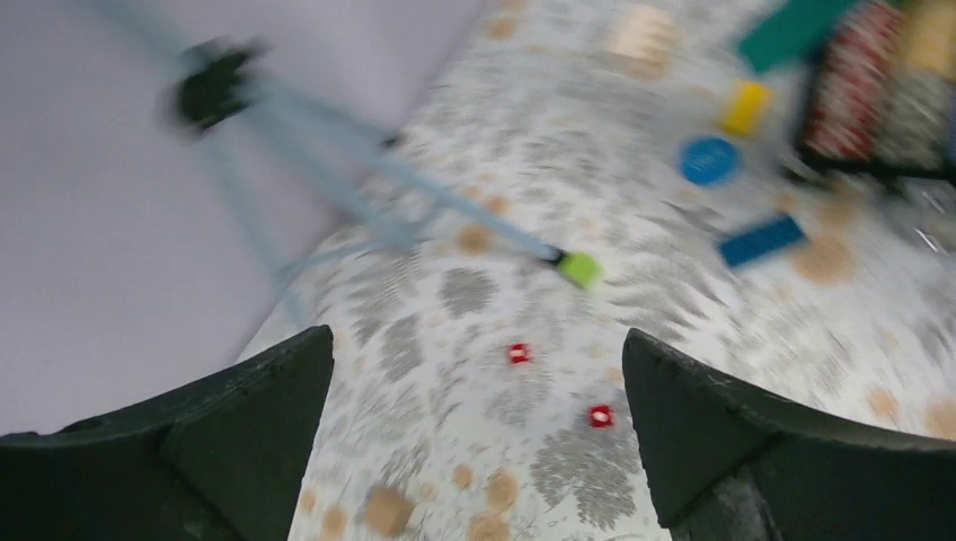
hand lateral shift for the yellow block @ (748,106): 25.3 cm to the right
required lateral move for the brown cube: left
L/R of the small red die @ (602,417) w.r.t. gripper: right
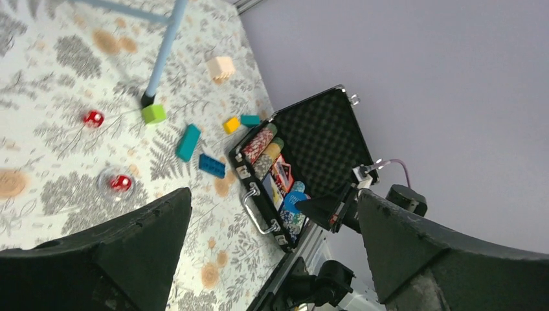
hand lateral shift for the die @ (120,183): 20.3 cm to the left
required lateral move for the blue brick @ (210,165): left
L/R of the thin teal toy brick @ (189,140) w.r.t. gripper: left
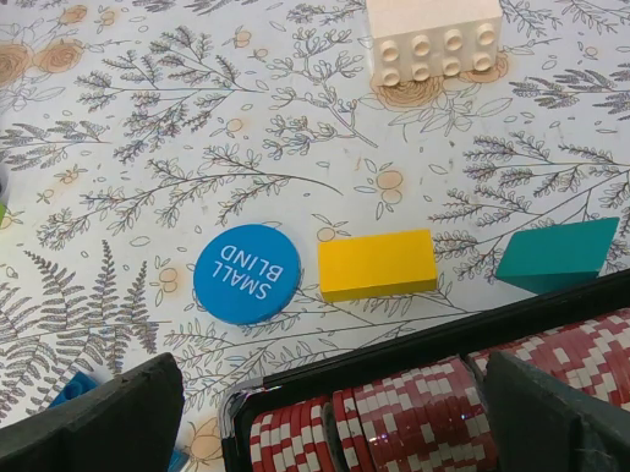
hand lateral shift for the yellow block @ (378,265): 1.9 cm to the right
